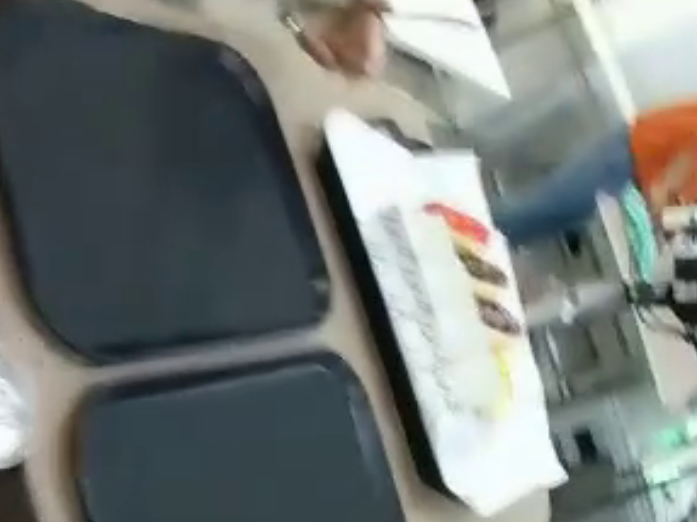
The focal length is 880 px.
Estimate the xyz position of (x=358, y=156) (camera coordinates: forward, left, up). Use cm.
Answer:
(86.6, -1.0, 10.3)

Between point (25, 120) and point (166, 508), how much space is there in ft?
0.86

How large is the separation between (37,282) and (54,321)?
2.5 cm

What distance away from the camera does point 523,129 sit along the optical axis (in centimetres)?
340.7

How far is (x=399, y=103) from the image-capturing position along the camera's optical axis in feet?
3.48

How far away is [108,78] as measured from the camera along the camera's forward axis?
2.023 feet

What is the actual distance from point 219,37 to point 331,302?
260 mm

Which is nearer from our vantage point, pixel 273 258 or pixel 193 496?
pixel 193 496

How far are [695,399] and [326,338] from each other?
5.988 feet

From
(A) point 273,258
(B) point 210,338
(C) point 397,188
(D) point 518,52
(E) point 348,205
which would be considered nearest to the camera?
(B) point 210,338

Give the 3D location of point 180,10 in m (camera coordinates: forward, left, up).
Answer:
(0.740, 0.144, 0.220)

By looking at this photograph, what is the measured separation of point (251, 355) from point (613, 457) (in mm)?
1870

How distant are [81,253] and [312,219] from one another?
0.985ft

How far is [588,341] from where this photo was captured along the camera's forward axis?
239.4 cm

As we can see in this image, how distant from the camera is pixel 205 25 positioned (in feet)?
2.50

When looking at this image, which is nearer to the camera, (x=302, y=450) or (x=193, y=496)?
(x=193, y=496)

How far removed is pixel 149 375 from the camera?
55.2 centimetres

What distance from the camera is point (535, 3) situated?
133.05 inches

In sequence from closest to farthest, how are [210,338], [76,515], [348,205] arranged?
[76,515] → [210,338] → [348,205]

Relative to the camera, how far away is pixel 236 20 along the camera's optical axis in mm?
811

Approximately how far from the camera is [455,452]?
0.80 meters

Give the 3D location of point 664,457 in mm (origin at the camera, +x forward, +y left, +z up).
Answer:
(2199, -844, -512)

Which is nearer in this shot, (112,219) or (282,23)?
(112,219)
